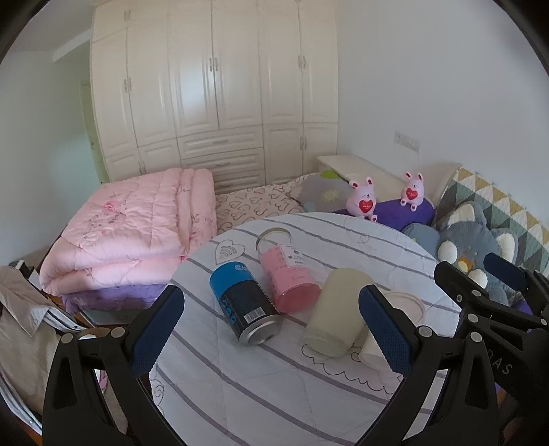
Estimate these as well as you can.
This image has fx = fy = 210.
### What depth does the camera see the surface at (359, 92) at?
It's roughly 1.442 m from the lens.

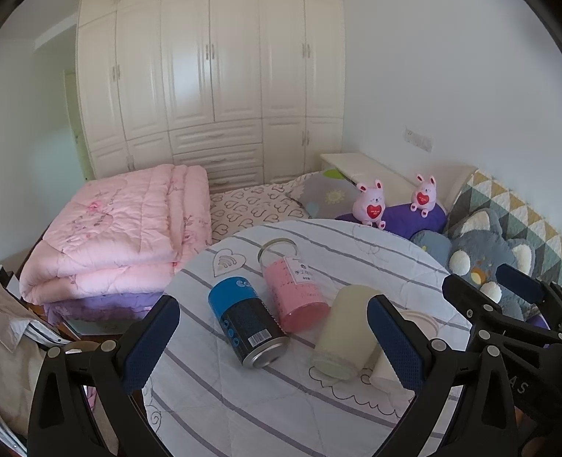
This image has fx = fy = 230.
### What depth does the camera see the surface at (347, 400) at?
It's roughly 0.203 m from the lens.

